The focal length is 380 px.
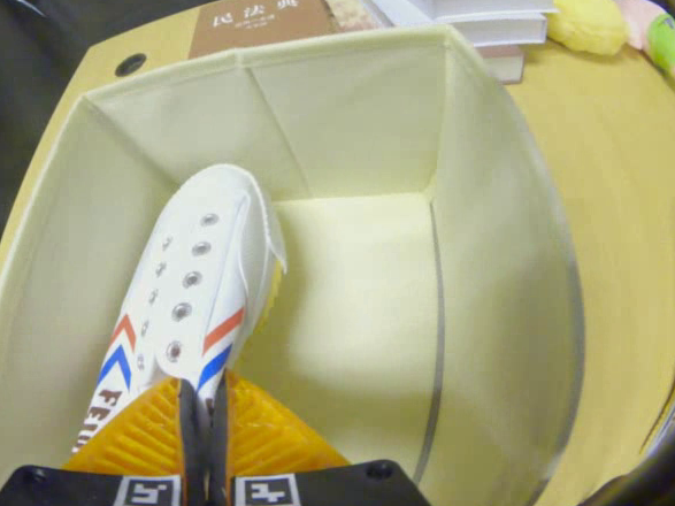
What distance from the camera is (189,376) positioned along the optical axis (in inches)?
4.81

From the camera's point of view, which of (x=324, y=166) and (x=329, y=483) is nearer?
(x=329, y=483)

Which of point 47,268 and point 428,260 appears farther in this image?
point 428,260

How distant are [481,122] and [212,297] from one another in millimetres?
133

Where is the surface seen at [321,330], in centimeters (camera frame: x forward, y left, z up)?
(24.8, 0.9, -5.9)

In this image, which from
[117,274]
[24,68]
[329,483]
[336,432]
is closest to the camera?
[329,483]

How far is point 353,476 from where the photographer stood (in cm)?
7.3

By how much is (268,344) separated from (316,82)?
19.0 centimetres

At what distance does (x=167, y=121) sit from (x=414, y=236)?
17.6cm

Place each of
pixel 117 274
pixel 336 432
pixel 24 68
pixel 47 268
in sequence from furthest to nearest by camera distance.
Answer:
pixel 24 68 → pixel 336 432 → pixel 117 274 → pixel 47 268

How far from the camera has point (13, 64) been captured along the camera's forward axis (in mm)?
475

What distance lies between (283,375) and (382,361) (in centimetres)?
6.7

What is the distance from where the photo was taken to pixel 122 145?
184 mm

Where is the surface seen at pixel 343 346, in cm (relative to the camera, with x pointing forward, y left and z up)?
(24.2, -0.7, -6.9)

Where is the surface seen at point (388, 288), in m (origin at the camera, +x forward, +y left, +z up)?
(0.247, -0.034, -0.026)

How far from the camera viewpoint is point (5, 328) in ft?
0.346

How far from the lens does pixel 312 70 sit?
15.2 centimetres

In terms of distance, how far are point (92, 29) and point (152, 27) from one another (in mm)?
306

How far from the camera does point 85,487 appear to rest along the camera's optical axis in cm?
5.2

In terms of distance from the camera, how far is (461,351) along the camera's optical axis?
200 mm

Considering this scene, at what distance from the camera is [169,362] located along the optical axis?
0.126 m

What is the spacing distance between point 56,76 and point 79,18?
17.6 cm

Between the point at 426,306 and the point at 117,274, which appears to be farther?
the point at 426,306
